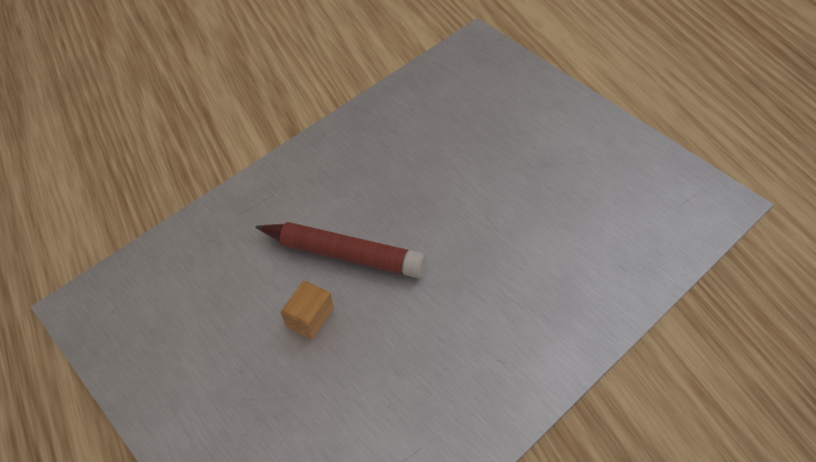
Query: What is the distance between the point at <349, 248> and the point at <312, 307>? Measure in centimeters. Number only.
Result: 5.0
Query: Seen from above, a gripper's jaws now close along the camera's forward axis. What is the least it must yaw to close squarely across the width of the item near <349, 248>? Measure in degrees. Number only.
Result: 17
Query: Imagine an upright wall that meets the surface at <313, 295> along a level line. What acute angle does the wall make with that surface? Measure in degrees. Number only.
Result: 90
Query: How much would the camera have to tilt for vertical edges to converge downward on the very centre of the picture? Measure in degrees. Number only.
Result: 36
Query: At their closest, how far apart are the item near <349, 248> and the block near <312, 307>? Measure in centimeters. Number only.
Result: 2.8
